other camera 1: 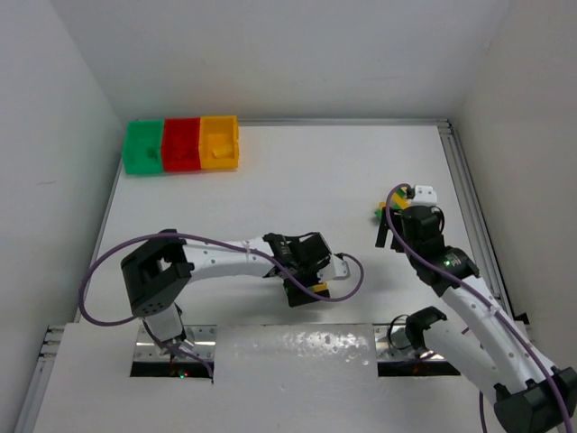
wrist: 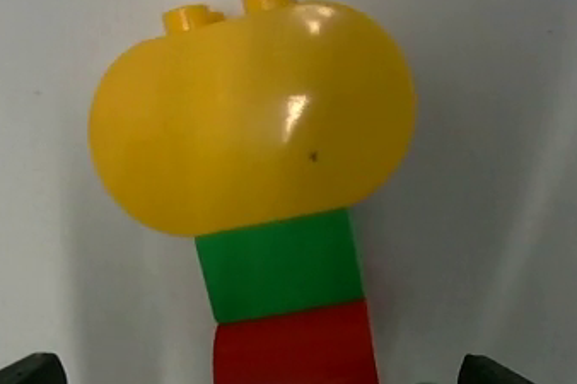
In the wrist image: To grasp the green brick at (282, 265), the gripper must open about 2 cm.
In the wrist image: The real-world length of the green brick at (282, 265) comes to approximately 3 cm.
